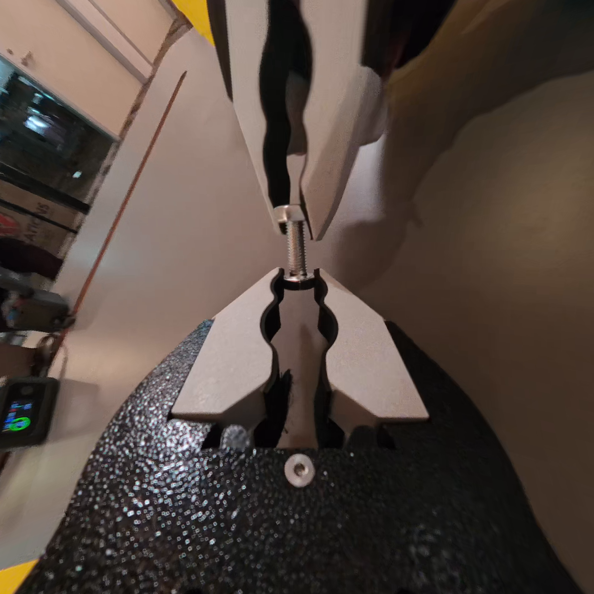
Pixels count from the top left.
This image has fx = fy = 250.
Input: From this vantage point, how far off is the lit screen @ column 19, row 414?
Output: 0.276 meters
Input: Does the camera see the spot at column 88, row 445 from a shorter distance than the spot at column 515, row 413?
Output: no
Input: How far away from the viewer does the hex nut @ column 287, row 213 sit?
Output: 0.119 meters
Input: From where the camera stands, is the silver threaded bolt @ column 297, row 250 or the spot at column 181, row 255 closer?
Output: the silver threaded bolt @ column 297, row 250
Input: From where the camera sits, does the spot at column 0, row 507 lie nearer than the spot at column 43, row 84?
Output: yes
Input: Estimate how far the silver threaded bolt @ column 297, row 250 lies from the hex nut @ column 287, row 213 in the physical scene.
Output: 0.018 meters
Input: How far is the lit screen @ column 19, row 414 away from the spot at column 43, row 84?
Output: 4.060 meters
